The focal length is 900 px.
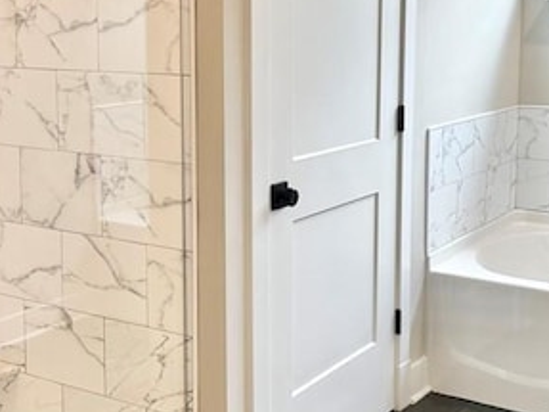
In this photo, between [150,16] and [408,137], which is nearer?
[150,16]

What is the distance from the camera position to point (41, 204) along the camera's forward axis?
261 cm

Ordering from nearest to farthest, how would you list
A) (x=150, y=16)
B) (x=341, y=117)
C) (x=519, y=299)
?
(x=150, y=16), (x=341, y=117), (x=519, y=299)

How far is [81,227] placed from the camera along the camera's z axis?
256 centimetres

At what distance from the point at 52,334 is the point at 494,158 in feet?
6.96

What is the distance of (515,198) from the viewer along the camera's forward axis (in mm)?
4177

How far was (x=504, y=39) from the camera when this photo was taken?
389cm

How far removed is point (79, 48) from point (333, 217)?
0.94 m

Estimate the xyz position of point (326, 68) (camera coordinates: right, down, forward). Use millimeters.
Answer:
(156, -416, 2681)

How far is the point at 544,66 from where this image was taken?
4.01 meters

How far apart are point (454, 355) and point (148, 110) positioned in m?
1.68

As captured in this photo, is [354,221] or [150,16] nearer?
[150,16]

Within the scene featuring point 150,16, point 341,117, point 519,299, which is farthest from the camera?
point 519,299

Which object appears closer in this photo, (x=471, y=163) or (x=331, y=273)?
(x=331, y=273)

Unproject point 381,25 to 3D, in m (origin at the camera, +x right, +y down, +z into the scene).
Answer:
(0.35, -0.59, 2.93)

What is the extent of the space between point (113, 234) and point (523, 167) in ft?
7.51

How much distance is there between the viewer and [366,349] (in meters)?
3.09

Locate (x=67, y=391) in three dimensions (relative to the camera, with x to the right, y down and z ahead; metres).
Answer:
(-0.60, 0.53, 2.63)

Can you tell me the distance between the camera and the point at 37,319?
104 inches

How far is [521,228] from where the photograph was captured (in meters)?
4.01

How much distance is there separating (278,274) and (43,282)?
693 millimetres

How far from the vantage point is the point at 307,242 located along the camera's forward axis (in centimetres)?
270

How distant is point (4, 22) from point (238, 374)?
3.91 ft
